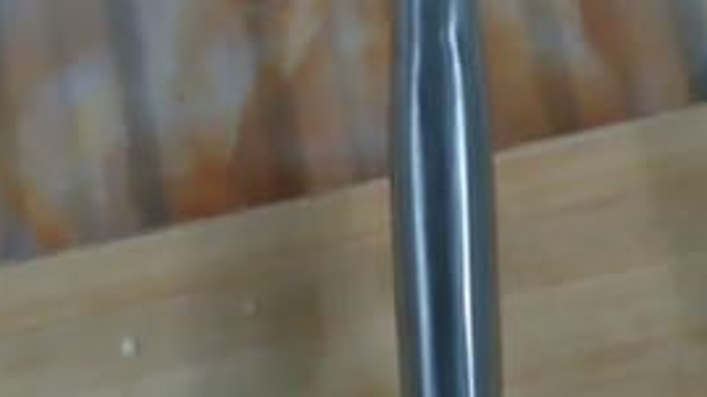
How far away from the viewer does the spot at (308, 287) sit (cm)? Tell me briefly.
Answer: 32.1 centimeters.
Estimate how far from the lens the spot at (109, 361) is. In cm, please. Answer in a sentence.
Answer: That's 32.7 centimeters.
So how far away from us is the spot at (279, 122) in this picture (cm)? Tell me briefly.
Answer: About 34.7 centimeters.
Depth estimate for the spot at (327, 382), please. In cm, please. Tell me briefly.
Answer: 31.7 centimeters or so.
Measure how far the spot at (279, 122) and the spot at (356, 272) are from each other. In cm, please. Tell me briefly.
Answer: roughly 5.5 centimeters
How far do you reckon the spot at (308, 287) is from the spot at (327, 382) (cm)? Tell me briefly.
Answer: Best guess: 2.6 centimeters.
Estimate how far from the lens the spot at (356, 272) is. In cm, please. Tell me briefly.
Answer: 32.0 centimeters from the camera.
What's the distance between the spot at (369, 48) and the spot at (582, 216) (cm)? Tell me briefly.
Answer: 8.2 centimeters or so.
